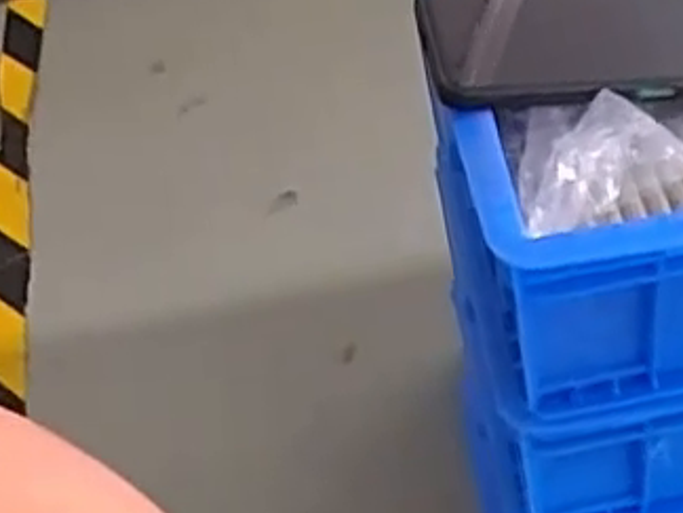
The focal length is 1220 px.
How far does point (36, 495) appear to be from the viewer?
0.312 metres

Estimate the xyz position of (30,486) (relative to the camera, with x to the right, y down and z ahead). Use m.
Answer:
(-0.073, 0.054, 0.313)

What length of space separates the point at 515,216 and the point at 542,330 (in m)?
0.051

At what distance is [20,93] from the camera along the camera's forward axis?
1.288m

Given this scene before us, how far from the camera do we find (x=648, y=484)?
1.866ft

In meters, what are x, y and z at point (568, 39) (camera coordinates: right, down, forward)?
(0.108, -0.103, 0.565)

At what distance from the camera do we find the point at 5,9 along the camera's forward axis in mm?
1322

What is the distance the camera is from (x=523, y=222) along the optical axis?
0.459 meters

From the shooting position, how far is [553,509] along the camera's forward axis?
0.571 m

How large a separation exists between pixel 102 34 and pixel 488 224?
889mm

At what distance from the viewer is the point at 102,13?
1.291 meters

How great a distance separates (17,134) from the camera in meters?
1.217

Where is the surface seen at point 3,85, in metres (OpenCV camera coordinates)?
(-0.342, -0.178, 1.304)

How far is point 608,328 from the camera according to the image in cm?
47.4

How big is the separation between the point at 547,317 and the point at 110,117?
0.840 m
